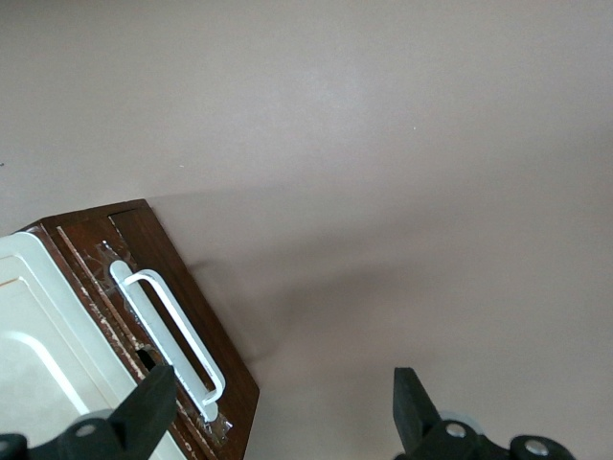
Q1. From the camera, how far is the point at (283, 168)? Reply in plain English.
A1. The point at (283, 168) has a depth from the camera of 53.2 centimetres.

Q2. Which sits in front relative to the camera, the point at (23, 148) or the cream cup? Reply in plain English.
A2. I can't see the cream cup here.

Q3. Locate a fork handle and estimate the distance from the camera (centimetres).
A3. I'd need a view that shows the fork handle, and this one doesn't.

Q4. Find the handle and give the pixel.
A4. (169, 331)

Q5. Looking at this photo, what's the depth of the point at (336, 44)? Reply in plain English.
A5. The camera's distance to the point at (336, 44) comes out to 49.4 centimetres.

